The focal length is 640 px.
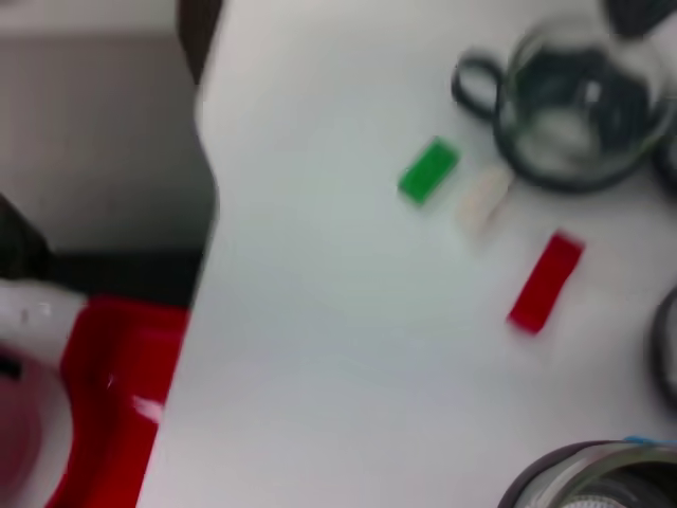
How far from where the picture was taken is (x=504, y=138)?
0.31 m

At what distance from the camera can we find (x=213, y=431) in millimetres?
294

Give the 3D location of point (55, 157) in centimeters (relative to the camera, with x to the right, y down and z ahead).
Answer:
(-37.8, -12.9, 84.4)

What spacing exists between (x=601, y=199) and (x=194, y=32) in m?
0.52

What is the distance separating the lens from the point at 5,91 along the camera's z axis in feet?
2.41

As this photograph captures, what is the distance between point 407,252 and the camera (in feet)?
1.04

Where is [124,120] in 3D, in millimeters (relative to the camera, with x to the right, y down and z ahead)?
(-264, -163, 771)

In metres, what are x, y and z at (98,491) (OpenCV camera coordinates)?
(-0.285, 0.272, 0.748)

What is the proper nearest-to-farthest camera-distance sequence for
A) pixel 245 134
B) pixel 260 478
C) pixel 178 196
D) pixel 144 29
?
1. pixel 260 478
2. pixel 245 134
3. pixel 144 29
4. pixel 178 196

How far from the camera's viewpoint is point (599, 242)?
1.041 feet

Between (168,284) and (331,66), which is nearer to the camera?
(331,66)

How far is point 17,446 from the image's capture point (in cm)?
68.5

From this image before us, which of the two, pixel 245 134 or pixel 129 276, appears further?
pixel 129 276

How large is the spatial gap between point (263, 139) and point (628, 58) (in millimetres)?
188

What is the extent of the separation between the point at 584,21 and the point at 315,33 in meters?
0.14

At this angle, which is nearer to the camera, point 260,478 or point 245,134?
point 260,478

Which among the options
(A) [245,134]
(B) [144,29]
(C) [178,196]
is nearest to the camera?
(A) [245,134]

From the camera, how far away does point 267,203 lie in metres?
0.33

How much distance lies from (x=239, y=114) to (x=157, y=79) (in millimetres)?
409

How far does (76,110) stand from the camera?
758 mm

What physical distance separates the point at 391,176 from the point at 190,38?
0.45m

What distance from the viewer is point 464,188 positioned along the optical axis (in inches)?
12.92

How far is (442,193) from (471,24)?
0.338 feet
